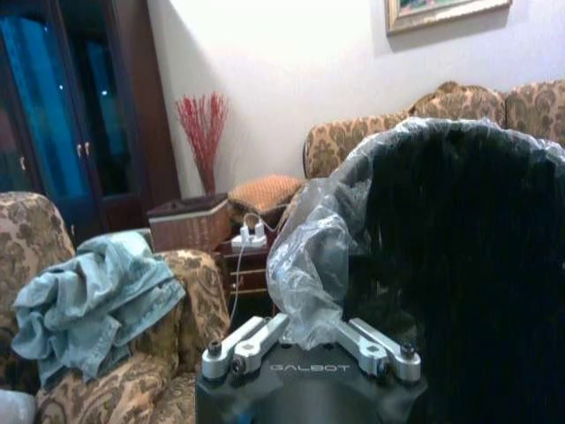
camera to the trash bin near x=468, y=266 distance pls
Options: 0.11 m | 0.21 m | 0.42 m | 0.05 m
0.21 m

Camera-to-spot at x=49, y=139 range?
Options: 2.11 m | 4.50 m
2.11 m

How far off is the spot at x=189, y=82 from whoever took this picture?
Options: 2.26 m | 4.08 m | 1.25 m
2.26 m

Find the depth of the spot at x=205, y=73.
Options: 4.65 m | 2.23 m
2.23 m

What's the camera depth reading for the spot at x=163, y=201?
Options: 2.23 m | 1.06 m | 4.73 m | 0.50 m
2.23 m

